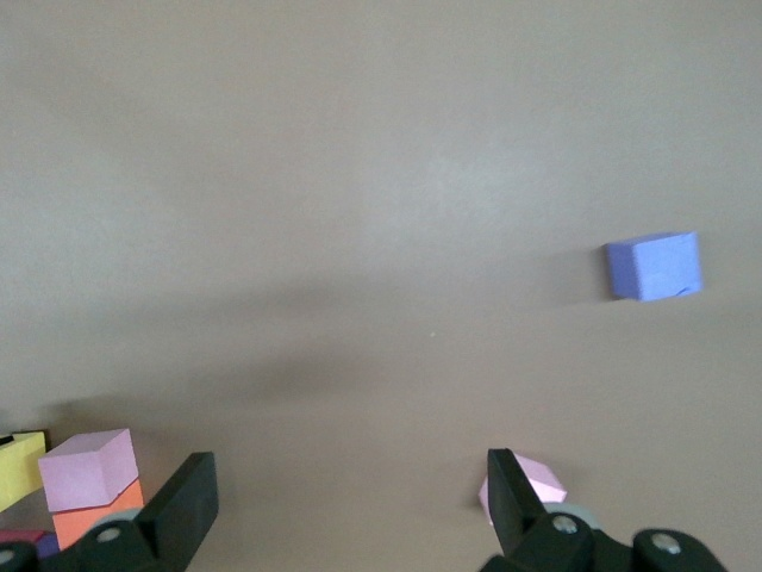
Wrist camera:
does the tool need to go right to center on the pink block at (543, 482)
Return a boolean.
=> True
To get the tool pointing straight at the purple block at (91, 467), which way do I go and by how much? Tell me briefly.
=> About 290 millimeters to the left and 162 millimeters down.
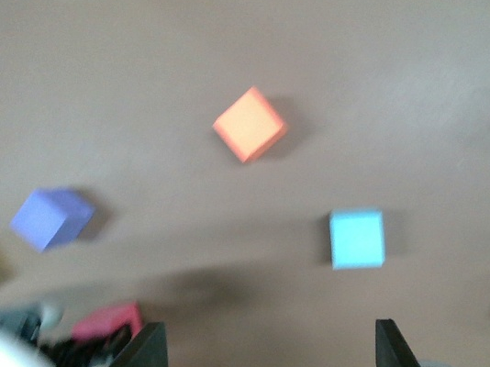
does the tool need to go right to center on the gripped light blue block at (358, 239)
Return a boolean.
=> True
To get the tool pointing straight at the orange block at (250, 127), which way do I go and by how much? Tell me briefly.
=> About 41 millimeters to the left and 110 millimeters up.
